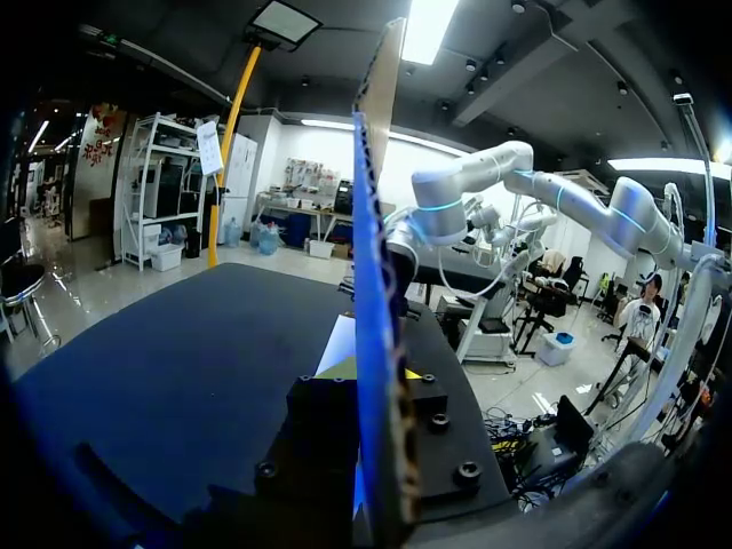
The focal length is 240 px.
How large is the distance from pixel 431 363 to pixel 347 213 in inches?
163.31

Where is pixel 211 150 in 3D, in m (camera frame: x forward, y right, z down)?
(0.748, -0.641, -0.482)

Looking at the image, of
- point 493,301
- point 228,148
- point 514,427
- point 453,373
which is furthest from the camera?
point 493,301

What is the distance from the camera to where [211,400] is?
21.7 cm

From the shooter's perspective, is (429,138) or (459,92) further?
(429,138)

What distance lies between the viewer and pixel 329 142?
4.511 m

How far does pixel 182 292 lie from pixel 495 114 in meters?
5.004

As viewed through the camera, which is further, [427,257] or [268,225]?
[268,225]

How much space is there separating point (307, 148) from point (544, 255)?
546.7 cm

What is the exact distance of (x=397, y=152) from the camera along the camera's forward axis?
4.486 meters

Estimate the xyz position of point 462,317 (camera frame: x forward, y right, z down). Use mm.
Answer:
(1970, 826, 428)

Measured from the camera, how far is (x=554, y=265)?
370.4 cm

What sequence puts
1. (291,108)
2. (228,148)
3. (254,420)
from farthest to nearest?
(291,108)
(228,148)
(254,420)

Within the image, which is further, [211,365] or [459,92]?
[459,92]

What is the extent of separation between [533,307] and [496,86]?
2.720 meters

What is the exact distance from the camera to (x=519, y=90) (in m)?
2.305

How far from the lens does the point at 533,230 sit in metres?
1.214

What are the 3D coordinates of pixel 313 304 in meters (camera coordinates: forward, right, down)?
(0.558, -0.128, 0.086)

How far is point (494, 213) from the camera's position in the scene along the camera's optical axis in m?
1.290

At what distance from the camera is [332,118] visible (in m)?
4.062

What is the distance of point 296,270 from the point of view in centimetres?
316.3

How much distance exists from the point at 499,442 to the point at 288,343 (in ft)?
4.173

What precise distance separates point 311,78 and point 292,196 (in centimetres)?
246.6
